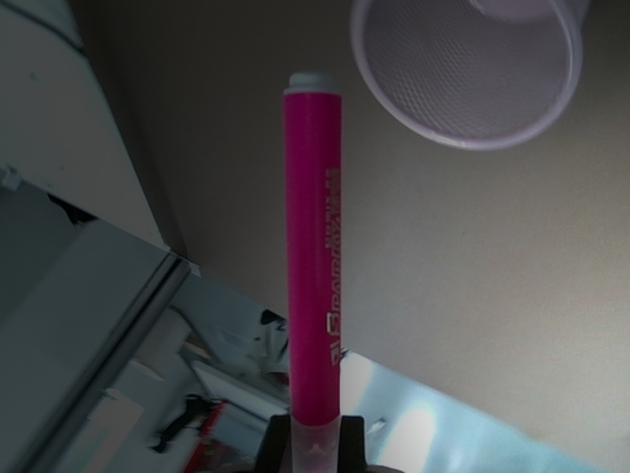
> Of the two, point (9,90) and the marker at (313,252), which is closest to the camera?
marker at (313,252)
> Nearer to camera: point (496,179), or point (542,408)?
point (496,179)
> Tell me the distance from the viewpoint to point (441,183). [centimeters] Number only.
38.0
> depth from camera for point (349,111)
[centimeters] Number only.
36.6
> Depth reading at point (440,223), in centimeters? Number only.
42.0
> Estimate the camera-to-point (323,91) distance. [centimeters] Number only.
11.8
